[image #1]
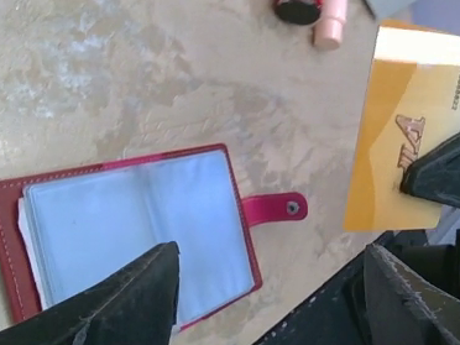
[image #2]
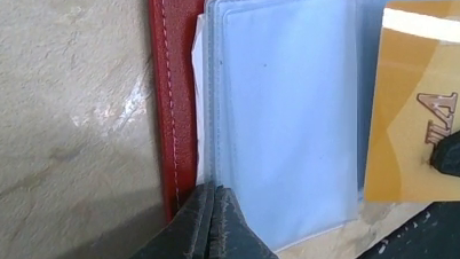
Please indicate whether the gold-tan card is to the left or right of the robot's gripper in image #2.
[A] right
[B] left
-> [A] right
